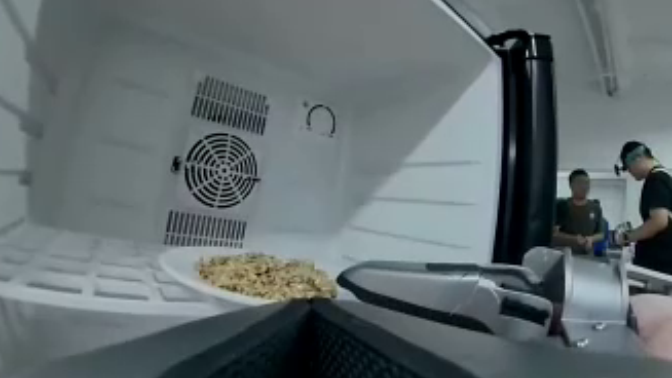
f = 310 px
**Pick the nearer of the food and the fan grille.**
The food is closer.

**I'm wondering whether the fan grille is less wide than 10cm. (Y/N)**
Y

